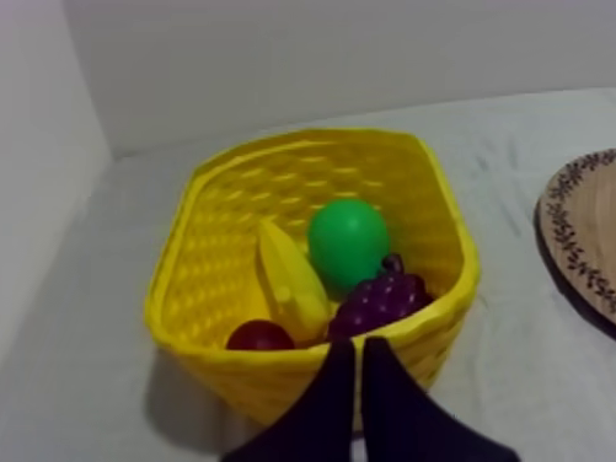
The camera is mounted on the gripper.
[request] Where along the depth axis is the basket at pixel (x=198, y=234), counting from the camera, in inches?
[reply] About 13.9 inches.
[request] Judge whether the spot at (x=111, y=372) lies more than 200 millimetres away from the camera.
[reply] yep
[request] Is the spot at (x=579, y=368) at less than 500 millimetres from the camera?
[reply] yep
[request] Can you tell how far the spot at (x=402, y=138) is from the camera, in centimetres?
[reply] It's about 36.6 centimetres away.
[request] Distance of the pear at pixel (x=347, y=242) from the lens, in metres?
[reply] I'd estimate 0.363 metres.
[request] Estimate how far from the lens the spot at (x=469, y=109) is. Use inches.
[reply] Its depth is about 24.6 inches.
